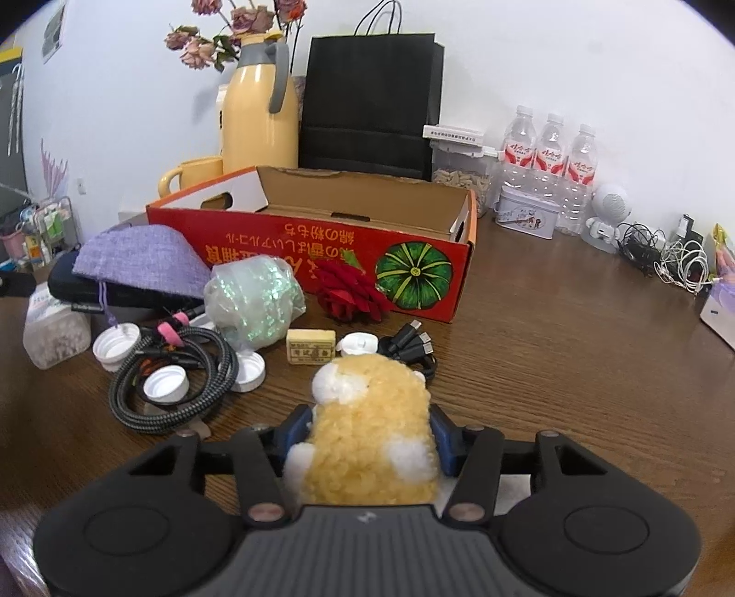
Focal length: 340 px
Who is nearer to the camera, the small yellow block at (310, 346) or the spot at pixel (536, 217)?
A. the spot at pixel (536, 217)
B. the small yellow block at (310, 346)
B.
Who is nearer to the camera, the red box at (321, 252) or the shiny wrapped ball at (255, 301)?
A. the shiny wrapped ball
B. the red box
A.
Who is nearer to the camera, the white cap at (357, 343) or the spot at pixel (447, 109)?
A. the white cap at (357, 343)
B. the spot at pixel (447, 109)
A.
Who is nearer to the camera, the spot at pixel (632, 382) or the spot at pixel (555, 324)?
A. the spot at pixel (555, 324)
B. the spot at pixel (632, 382)
B.
Who is nearer to the camera, the spot at pixel (349, 462) or the red fabric flower at (351, 296)?
A. the spot at pixel (349, 462)
B. the red fabric flower at (351, 296)
A.
